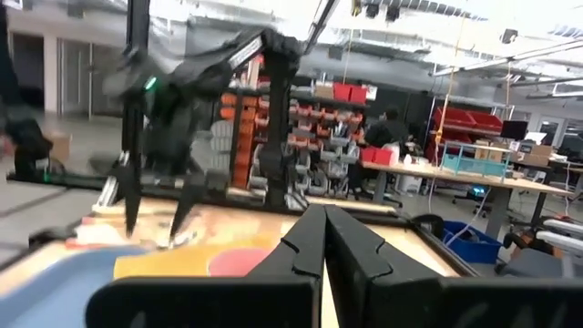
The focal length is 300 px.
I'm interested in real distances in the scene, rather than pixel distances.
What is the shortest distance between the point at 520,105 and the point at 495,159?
289.9 cm

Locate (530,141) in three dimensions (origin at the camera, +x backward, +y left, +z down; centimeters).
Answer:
(-303.4, -248.1, -23.9)

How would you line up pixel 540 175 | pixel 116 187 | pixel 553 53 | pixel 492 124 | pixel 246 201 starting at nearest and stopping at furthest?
pixel 116 187
pixel 246 201
pixel 540 175
pixel 492 124
pixel 553 53

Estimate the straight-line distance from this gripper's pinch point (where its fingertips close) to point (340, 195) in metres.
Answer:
2.15

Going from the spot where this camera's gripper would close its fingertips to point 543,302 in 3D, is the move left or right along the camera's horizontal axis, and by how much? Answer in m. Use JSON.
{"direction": "right", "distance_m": 0.018}

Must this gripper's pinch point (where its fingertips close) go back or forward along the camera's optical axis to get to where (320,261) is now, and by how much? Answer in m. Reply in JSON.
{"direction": "back", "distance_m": 0.045}

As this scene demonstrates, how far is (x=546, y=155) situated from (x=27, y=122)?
3.83 metres

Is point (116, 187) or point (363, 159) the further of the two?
point (363, 159)

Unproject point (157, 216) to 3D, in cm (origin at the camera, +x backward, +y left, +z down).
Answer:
(-60.4, 27.9, 10.7)

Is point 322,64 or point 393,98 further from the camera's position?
point 322,64

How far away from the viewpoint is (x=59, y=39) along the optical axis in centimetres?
429.6

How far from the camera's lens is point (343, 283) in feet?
0.24

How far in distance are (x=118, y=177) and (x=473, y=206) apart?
4084 mm

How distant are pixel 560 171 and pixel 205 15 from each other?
184.88 inches

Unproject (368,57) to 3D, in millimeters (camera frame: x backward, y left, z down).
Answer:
(-4349, -1126, -1582)

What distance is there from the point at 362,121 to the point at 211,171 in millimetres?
1892

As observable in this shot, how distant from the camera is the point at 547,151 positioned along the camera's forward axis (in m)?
2.90

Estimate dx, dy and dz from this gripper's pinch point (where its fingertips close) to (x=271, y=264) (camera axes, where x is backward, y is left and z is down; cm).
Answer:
(4.7, 1.5, 0.3)

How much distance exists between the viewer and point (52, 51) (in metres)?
4.28

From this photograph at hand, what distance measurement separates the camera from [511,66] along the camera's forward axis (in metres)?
4.21

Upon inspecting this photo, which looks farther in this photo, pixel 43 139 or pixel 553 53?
pixel 553 53

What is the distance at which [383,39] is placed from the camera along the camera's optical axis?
4.17 m

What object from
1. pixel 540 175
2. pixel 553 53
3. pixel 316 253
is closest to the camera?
pixel 316 253

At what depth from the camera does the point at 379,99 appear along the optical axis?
12.034 feet

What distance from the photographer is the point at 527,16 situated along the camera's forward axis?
11.122ft

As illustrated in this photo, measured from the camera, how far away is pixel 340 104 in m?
2.13

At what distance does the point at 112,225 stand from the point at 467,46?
478.1cm
